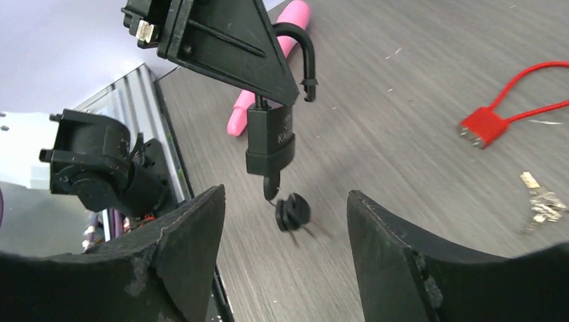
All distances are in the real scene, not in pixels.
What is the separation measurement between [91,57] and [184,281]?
604mm

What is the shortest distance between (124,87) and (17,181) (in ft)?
1.147

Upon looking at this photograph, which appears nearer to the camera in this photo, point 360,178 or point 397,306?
point 397,306

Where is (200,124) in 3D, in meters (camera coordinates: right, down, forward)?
(-0.129, -0.055, 0.467)

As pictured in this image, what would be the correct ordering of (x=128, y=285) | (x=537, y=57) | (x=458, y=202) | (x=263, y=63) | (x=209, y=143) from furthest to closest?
(x=209, y=143) > (x=537, y=57) > (x=458, y=202) > (x=263, y=63) > (x=128, y=285)

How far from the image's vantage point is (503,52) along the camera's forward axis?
35.0 cm

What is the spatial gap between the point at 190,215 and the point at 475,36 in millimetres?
423

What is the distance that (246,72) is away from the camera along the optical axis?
18.8 cm

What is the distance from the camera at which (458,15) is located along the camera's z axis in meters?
0.400

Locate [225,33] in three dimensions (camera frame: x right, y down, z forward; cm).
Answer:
(-3.4, -7.4, 17.6)

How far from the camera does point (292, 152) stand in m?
0.237

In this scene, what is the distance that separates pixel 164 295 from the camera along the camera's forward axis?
0.266 ft

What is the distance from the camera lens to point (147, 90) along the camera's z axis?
55.6 cm

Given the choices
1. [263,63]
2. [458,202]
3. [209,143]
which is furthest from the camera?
[209,143]

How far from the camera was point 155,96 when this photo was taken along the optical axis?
552 mm

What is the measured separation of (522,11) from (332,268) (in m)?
0.390

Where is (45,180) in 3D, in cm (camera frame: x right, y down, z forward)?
(-22.7, 1.8, 28.8)

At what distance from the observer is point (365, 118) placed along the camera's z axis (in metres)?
0.372

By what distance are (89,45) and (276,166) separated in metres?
0.506

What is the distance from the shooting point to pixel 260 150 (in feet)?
0.724

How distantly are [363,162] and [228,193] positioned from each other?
172mm

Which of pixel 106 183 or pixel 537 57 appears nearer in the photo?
pixel 106 183

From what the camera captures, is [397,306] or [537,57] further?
[537,57]
